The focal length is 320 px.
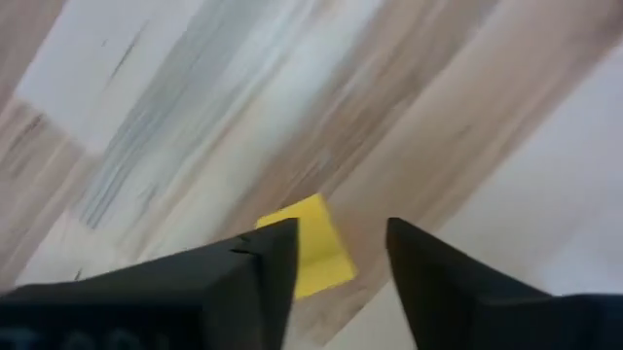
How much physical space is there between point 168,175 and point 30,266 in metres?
0.089

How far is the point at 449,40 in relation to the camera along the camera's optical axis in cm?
12.8

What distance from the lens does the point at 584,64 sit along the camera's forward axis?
0.128 metres

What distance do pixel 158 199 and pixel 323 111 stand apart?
8.7 centimetres

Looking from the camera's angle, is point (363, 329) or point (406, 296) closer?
point (406, 296)

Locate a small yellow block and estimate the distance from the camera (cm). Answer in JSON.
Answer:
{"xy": [310, 247], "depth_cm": 11.5}

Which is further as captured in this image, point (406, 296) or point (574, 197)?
point (574, 197)

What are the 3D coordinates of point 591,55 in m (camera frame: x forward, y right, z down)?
(0.127, 0.112, -0.050)

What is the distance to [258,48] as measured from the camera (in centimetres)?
13.2

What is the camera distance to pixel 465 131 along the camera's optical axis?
0.135 meters

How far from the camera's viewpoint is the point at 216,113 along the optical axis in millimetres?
138

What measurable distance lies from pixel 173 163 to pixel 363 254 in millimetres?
97

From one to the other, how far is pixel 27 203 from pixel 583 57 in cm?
25.6

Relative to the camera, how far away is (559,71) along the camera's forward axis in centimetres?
12.9

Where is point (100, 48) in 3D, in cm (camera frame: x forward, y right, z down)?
(13.5, -9.2, -5.6)

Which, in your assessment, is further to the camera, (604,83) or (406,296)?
(604,83)

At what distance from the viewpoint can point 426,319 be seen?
0.076m

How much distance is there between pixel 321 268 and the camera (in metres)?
0.115
